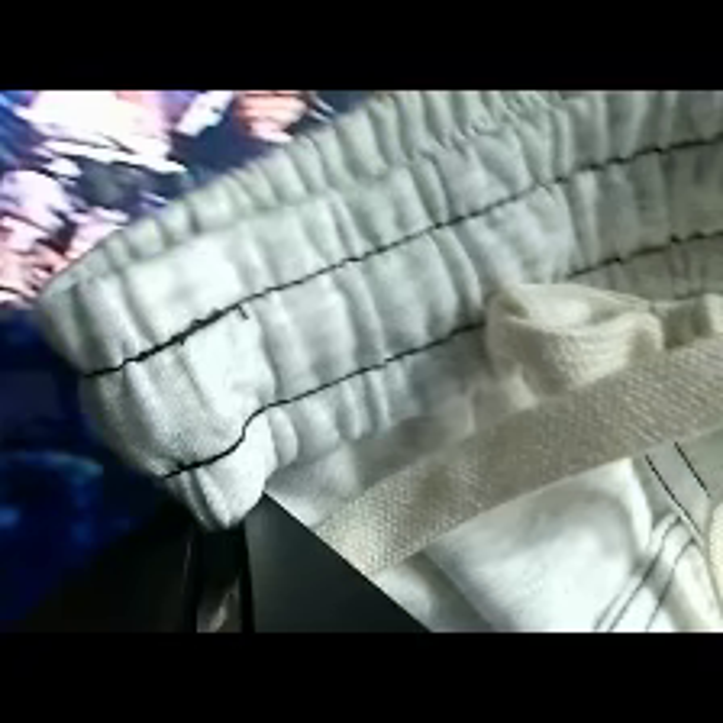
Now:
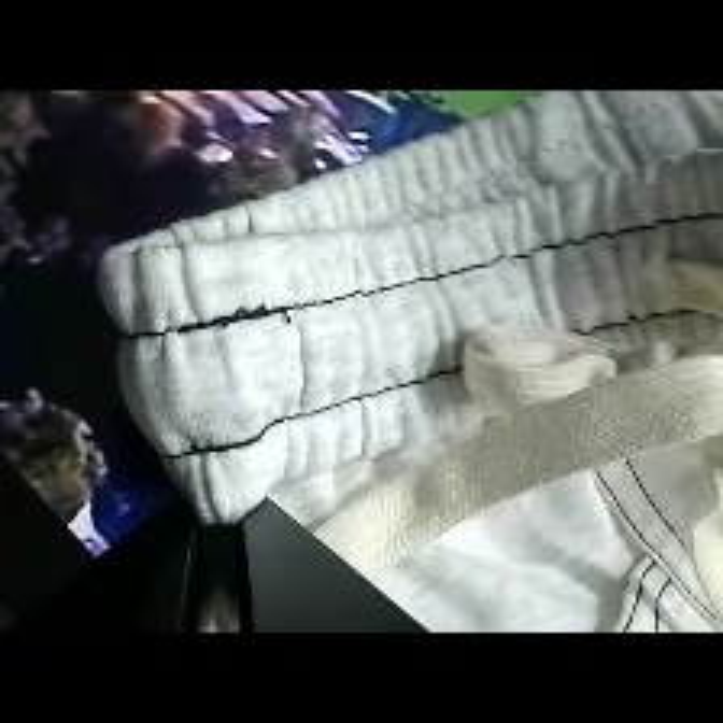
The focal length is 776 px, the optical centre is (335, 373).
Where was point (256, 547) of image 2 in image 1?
on the gripper
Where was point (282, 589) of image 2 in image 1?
on the gripper
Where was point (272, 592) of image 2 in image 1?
on the gripper
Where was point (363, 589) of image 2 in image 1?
on the gripper
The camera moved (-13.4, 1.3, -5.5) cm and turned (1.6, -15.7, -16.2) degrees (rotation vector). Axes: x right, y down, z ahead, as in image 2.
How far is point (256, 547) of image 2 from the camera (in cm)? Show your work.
Same point in image 1: it moves with the camera, so can't triangulate
Estimated depth ≈ 12.7 cm
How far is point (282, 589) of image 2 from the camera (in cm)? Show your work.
Same point in image 1: it moves with the camera, so can't triangulate
Estimated depth ≈ 11.1 cm
